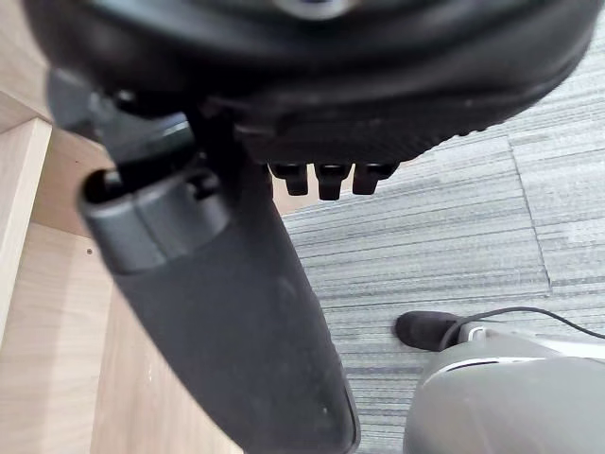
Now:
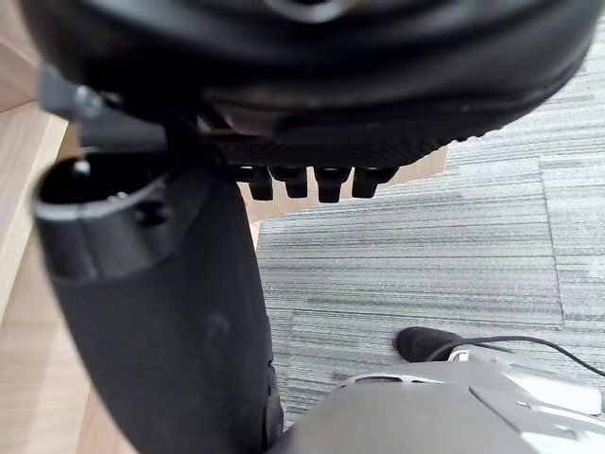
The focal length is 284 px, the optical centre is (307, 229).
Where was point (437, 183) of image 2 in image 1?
[415, 171]
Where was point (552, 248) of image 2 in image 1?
[531, 220]
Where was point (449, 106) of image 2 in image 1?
on the gripper
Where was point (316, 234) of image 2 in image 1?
[305, 234]
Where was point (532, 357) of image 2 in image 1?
[526, 325]
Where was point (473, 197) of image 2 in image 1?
[450, 180]
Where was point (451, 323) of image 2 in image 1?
[445, 303]
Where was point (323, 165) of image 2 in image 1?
on the gripper
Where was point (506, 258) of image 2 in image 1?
[489, 235]
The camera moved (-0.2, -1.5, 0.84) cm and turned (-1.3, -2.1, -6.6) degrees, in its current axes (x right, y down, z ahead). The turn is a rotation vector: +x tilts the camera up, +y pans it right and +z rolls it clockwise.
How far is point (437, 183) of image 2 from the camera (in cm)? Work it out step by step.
Same point in image 1: (415, 171)
Lens distortion: small
With the camera's turn undone = (415, 171) rotated by (1.3, 2.1, 6.6) degrees = (434, 177)
Disparity in y = 177 − 183 = -6 px, too small to triangulate
Depth by eye ≈ 63.1 cm
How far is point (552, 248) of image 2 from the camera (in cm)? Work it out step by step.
Same point in image 1: (531, 220)
Lens distortion: small
With the camera's turn undone = (531, 220) rotated by (1.3, 2.1, 6.6) degrees = (548, 240)
Disparity in y = 240 − 248 = -8 px, too small to triangulate
Depth by eye ≈ 52.4 cm
